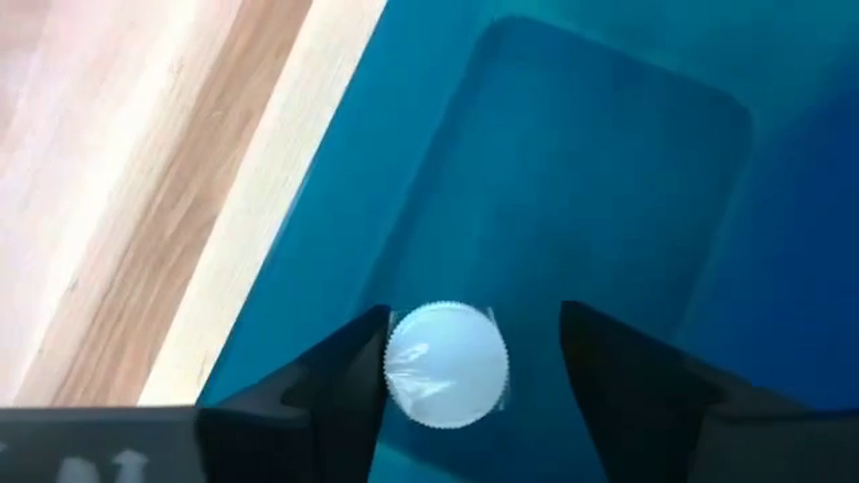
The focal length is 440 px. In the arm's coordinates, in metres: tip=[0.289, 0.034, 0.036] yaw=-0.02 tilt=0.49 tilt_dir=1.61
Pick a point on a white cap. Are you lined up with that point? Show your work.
White cap: at (446, 365)
Spot straight below the gripper: (473, 321)
Error right in the picture ≈ -0.007 m
Error up in the picture ≈ -0.008 m
Picture right, in the arm's axes = (cos(yaw), sin(yaw)) = (cos(-0.02), sin(-0.02)) = (1.000, -0.020)
Picture up, in the arm's axes = (-sin(yaw), cos(yaw)) = (0.020, 1.000)
Move = error right × picture right + error up × picture up = -0.007 × (1.000, -0.020) + (-0.008) × (0.020, 1.000) = (-0.007, -0.008) m
New position = tip + move = (0.289, 0.034) + (-0.007, -0.008) = (0.282, 0.026) m
Distance to move = √((-0.007)² + (-0.008)²) = 0.011 m
Lined up (within 0.02 m)? 0.011 < 0.02, so yes
